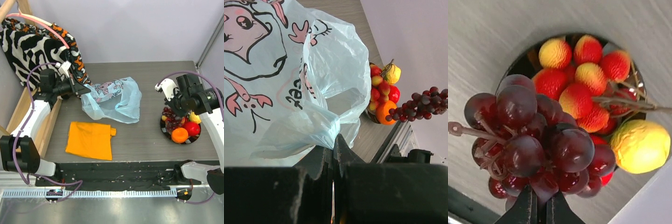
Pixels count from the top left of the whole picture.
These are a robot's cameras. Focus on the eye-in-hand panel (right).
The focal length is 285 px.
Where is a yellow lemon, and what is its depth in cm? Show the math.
Pixel: (641, 146)
Edge pixels: (633, 120), (650, 171)
Size in pixels = √((650 - 633)² + (171 - 120)²) = 54 px
Actual size ≈ 7.1 cm
Depth = focal length · actual size / size in pixels = 285 · 7.1 / 54 = 37.5 cm
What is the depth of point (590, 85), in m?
0.32
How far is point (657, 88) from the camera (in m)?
0.44
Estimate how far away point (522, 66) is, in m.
0.35
